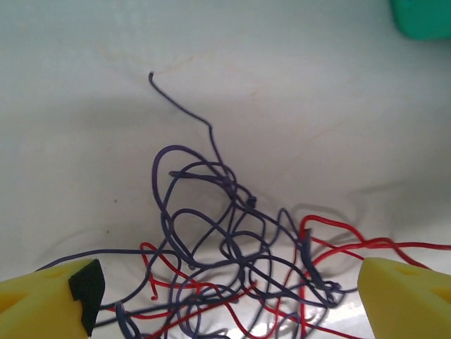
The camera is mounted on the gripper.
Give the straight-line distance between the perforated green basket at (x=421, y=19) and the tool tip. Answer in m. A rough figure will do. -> 0.19 m
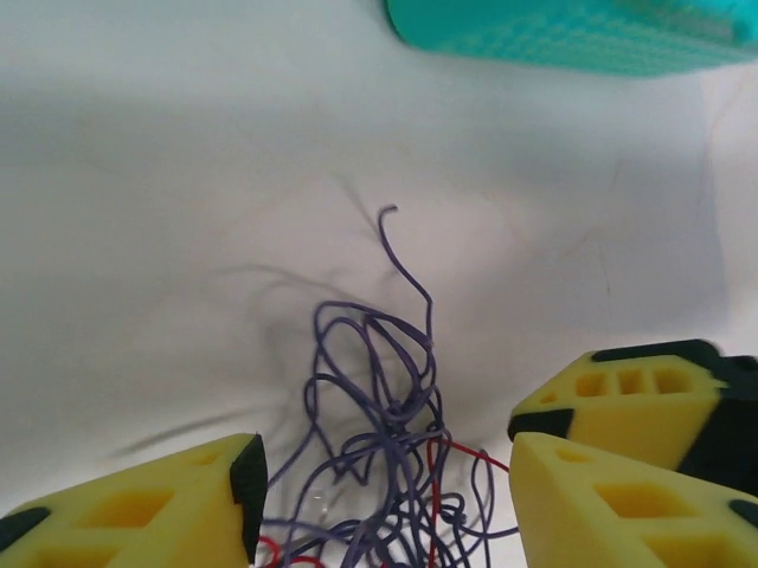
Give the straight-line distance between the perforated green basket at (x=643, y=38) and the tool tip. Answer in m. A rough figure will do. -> 0.18 m
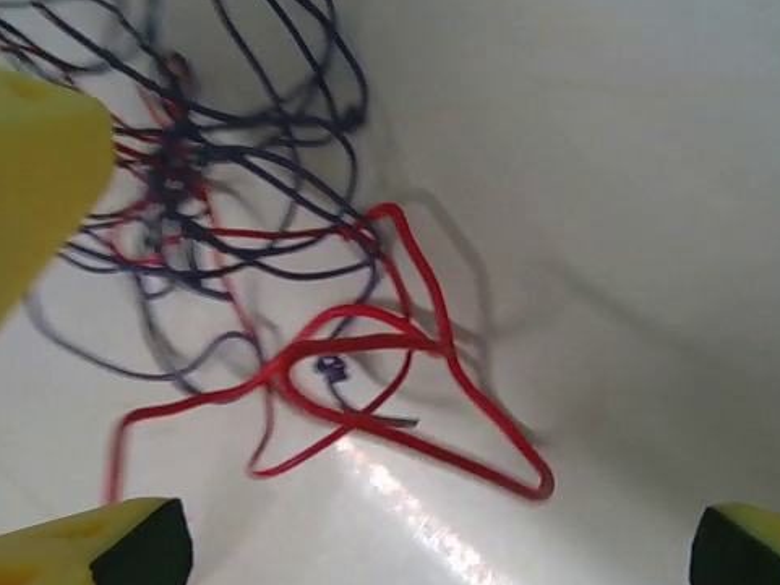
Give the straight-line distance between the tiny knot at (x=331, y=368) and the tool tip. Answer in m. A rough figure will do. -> 0.08 m
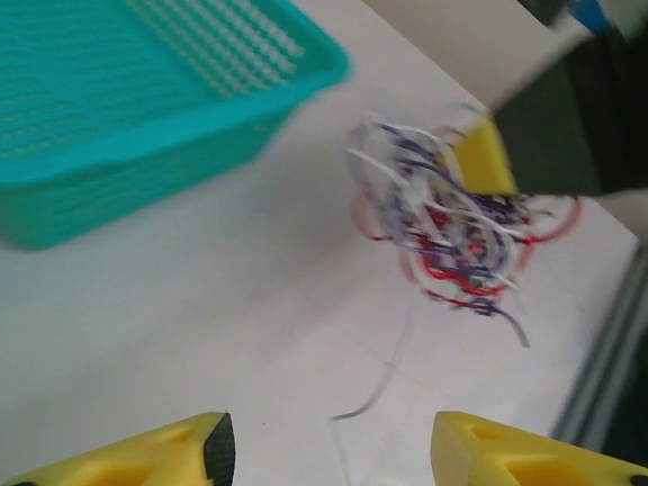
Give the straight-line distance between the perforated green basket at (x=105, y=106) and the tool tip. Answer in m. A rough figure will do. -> 0.34 m
